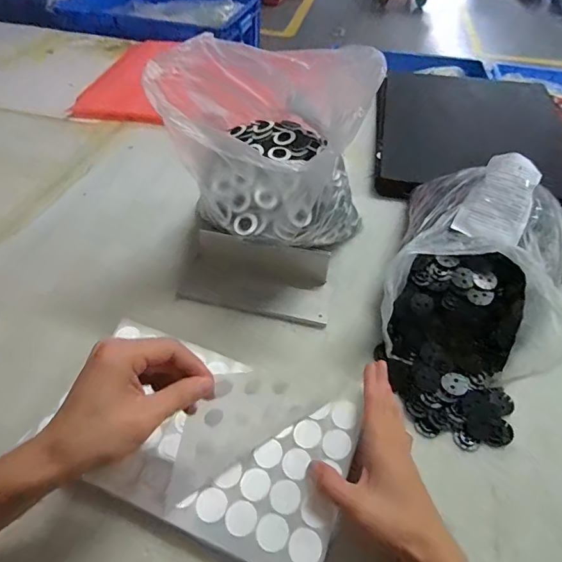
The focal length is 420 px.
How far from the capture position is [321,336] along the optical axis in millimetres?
519

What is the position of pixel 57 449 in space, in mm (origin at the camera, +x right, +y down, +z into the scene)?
(-144, 108, 273)

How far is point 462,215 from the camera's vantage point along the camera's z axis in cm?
48.8

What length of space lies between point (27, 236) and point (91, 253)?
4.03 inches

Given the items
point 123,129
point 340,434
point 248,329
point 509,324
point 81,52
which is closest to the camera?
point 340,434

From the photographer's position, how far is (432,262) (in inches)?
19.57

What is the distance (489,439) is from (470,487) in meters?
0.055

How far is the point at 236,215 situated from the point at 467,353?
0.985 feet

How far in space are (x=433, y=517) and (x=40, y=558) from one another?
316 millimetres

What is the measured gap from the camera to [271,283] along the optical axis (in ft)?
1.817

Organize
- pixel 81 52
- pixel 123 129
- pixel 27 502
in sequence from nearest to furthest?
pixel 27 502, pixel 123 129, pixel 81 52

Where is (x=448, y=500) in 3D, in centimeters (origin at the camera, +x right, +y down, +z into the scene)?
(15.8, 20.7, 40.4)

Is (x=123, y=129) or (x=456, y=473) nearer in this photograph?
(x=456, y=473)

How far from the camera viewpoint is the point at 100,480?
0.368 m

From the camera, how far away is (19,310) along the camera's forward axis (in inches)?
20.90

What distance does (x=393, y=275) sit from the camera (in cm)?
46.6

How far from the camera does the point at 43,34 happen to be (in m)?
1.078

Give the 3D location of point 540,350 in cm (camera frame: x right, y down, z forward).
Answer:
(25.6, 6.8, 41.6)

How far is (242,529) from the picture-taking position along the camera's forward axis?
1.180ft

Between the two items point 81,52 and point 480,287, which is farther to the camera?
point 81,52

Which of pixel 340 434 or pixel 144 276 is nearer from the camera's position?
pixel 340 434

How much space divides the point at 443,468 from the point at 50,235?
59.3 centimetres

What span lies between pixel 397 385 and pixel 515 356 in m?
0.125
